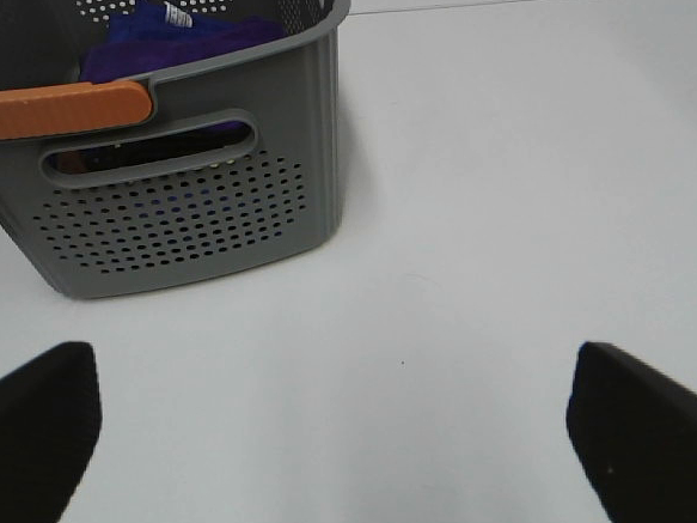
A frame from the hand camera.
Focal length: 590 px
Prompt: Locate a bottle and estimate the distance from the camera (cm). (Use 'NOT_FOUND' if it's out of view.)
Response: NOT_FOUND

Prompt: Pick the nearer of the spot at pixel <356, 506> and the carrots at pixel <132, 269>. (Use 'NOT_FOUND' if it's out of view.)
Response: NOT_FOUND

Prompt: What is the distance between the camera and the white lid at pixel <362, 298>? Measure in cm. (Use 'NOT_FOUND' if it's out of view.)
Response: NOT_FOUND

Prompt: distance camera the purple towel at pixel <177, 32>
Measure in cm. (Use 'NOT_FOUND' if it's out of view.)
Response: 54.0 cm

